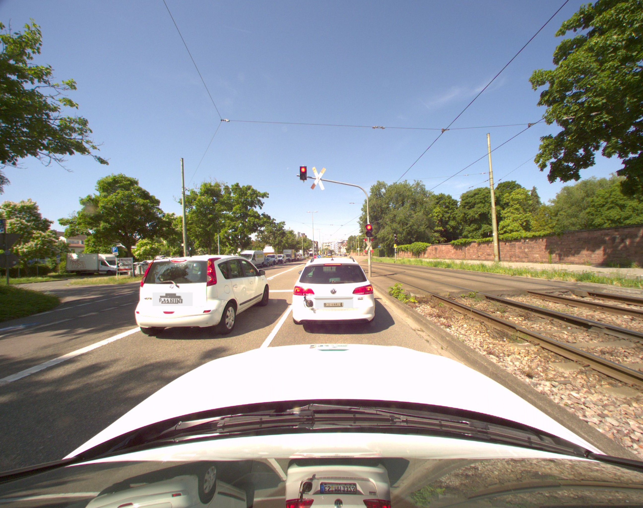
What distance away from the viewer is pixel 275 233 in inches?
2201

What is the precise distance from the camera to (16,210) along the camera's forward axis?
28629 millimetres

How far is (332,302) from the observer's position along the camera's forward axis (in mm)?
4695

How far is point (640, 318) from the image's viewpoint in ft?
16.0

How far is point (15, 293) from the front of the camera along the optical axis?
9.20 meters

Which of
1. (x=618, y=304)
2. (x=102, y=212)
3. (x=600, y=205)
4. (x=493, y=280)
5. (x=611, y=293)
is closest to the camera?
(x=618, y=304)

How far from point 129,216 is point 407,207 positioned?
45.7 m

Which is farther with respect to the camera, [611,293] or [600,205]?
[600,205]

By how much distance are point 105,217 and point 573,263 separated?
119 ft

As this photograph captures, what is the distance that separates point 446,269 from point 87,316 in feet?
58.5

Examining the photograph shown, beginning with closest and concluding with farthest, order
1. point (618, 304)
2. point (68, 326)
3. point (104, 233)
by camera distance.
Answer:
point (68, 326) < point (618, 304) < point (104, 233)

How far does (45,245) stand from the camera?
1108 inches

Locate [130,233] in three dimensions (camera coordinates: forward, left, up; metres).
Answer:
(26.89, 21.85, 2.07)

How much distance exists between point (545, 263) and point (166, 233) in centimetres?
3360

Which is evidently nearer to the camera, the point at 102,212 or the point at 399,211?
the point at 102,212

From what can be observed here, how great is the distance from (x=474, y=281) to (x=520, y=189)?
7744 cm

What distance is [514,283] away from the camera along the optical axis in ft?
30.0

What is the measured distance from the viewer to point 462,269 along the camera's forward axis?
50.7 feet

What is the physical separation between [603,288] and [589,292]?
869 millimetres

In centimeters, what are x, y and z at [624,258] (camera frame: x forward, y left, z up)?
(1174, -1454, -28)

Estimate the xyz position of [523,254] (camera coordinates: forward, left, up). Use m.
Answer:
(18.09, -14.85, -0.12)

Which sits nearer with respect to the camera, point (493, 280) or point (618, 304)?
point (618, 304)

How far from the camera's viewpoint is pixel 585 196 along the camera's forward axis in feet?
197
